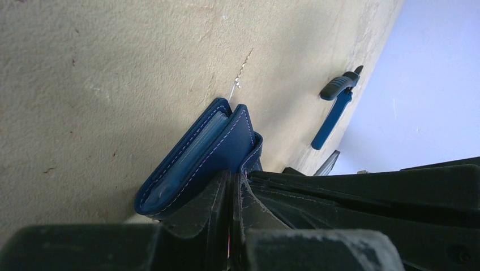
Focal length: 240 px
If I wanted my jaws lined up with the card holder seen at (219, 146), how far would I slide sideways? Left by 0.6 centimetres.
